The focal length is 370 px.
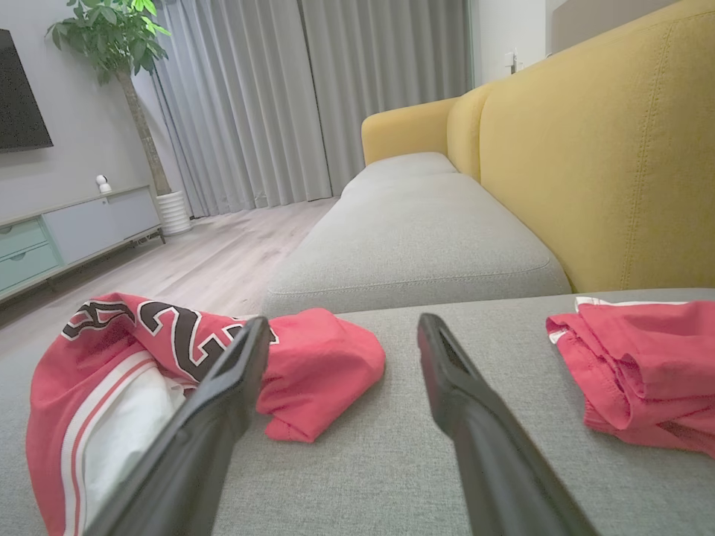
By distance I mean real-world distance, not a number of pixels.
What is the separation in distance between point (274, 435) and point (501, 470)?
22.4 centimetres

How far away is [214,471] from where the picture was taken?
0.216 feet

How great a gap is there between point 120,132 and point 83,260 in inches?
58.39

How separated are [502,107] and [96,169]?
3.082 metres

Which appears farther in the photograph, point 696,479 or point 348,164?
point 348,164

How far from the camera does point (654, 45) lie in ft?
1.528

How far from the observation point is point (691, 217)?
1.565ft

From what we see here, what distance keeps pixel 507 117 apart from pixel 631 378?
1.005 meters

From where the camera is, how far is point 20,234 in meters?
1.873

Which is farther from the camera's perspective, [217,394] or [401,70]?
[401,70]

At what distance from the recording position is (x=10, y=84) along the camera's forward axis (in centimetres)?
214.5

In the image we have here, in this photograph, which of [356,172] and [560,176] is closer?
[560,176]

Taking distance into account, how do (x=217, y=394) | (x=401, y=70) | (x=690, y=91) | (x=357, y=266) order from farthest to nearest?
(x=401, y=70)
(x=357, y=266)
(x=690, y=91)
(x=217, y=394)

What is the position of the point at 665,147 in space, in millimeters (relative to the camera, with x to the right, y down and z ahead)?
(375, -147, 464)

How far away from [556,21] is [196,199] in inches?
142.84

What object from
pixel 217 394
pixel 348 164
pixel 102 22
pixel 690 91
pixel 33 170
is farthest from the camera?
pixel 348 164

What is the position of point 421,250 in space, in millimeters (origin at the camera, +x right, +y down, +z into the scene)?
(117, -31, 693)

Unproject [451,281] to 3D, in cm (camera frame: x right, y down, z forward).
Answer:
(15.7, 2.3, 62.3)

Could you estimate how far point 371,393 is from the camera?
29.2cm

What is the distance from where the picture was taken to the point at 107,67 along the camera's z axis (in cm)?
292.5

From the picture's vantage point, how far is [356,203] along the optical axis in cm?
119.6

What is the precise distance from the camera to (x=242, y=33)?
343.7 cm

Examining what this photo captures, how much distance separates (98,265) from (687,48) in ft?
10.800
